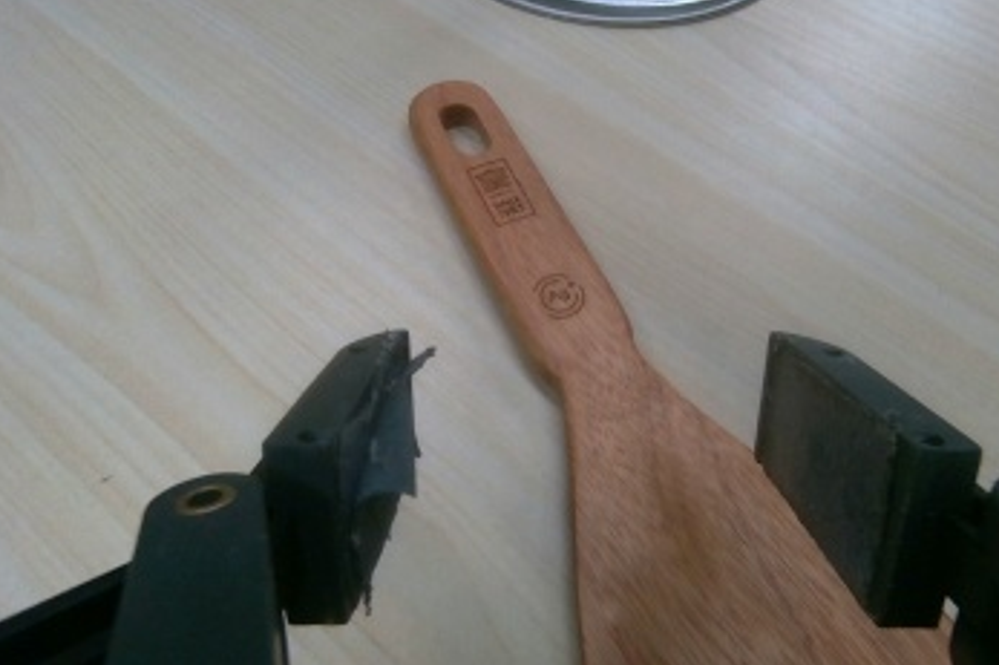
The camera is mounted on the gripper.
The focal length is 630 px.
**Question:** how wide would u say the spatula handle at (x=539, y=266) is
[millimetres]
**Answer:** 24 millimetres

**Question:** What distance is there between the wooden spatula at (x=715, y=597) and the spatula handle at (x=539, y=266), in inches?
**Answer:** 3.1 inches

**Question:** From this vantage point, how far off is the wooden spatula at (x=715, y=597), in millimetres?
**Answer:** 117 millimetres

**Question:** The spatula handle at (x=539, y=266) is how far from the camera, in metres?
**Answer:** 0.146 metres

